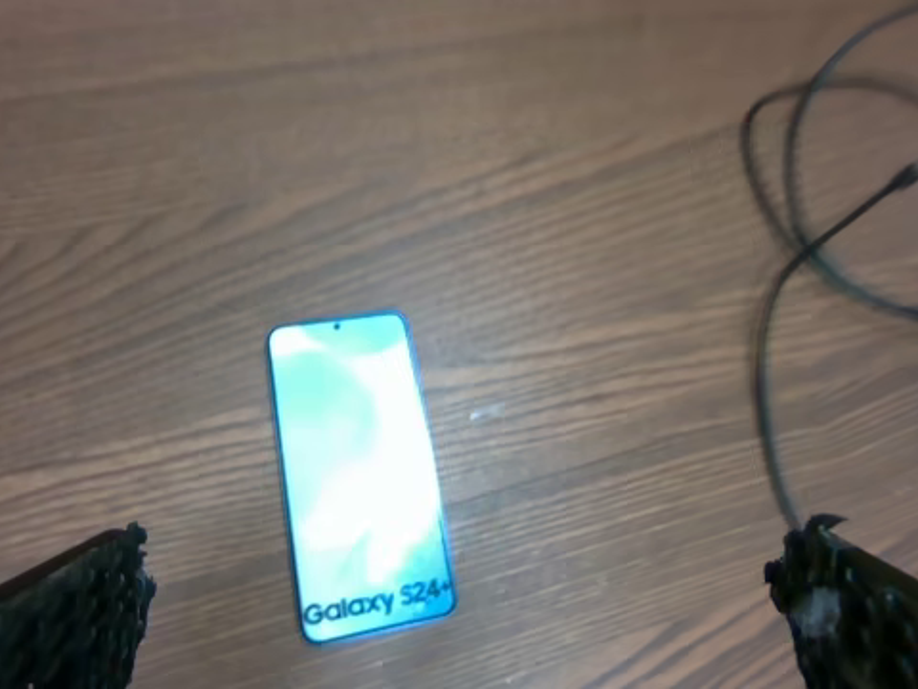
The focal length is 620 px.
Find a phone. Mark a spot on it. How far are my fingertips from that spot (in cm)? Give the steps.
Where the fingertips would meet: at (439, 565), depth ≈ 9.5 cm
Phone: at (360, 481), depth ≈ 31.6 cm
Forward = object depth - fingertip depth = 31.6 - 9.5 = 22.1 cm
Right of the fingertips ≈ -4.2 cm
Down from the fingertips ≈ 3.5 cm
Distance = sqrt(forward^2 + right^2 + down^2) = sqrt(22.1^2 + (-4.2)^2 + 3.5^2) = 22.8 cm
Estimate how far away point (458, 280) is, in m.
0.360
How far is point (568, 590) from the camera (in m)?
0.319
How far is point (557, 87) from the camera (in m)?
0.412
